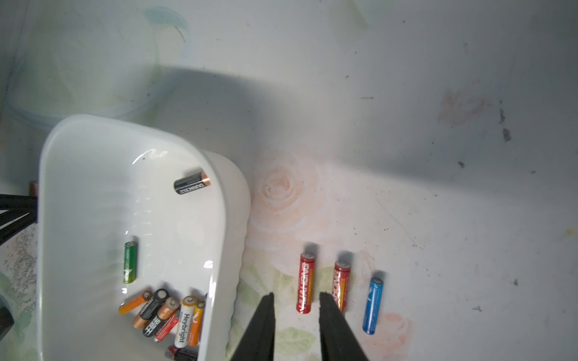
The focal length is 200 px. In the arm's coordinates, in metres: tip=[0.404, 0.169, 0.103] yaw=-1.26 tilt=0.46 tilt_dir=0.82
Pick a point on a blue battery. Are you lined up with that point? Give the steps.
Blue battery: at (376, 286)
Where the gripper would land: (314, 237)
Gap right in the picture: about 0.053 m
Gap up in the picture: about -0.032 m
Picture right, in the arm's axes = (cos(yaw), sin(yaw)) = (cos(-1.26), sin(-1.26)) = (0.306, -0.952)
Picture up, in the arm's axes = (-sin(yaw), cos(yaw)) = (0.952, 0.306)
Move = gap right * picture right + gap up * picture up = 0.053 * (0.306, -0.952) + (-0.032) * (0.952, 0.306) = (-0.014, -0.060) m
Target = tip + move = (0.404, 0.169) + (-0.014, -0.060) = (0.390, 0.109) m
Distance to move = sqrt((-0.014)^2 + (-0.060)^2) = 0.062 m
Lined up (within 0.02 m)? 0.062 >= 0.02, so no
